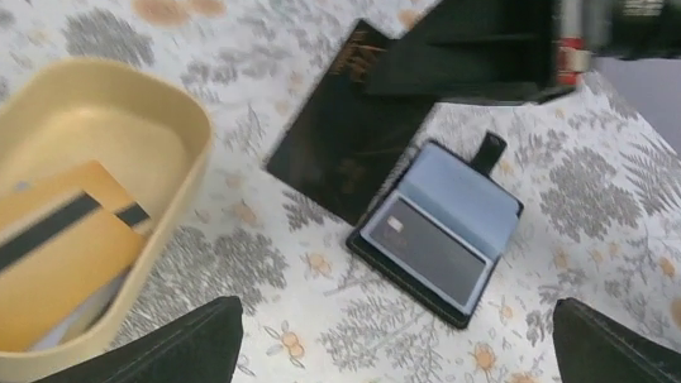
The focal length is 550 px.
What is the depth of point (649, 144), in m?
0.661
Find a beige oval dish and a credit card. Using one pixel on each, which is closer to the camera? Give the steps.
Beige oval dish: at (93, 113), depth: about 34.5 cm
Credit card: at (353, 129), depth: about 25.1 cm
Compare the depths: 25.1 < 34.5
Closer: credit card
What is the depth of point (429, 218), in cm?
41.7
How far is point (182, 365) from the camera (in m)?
0.110
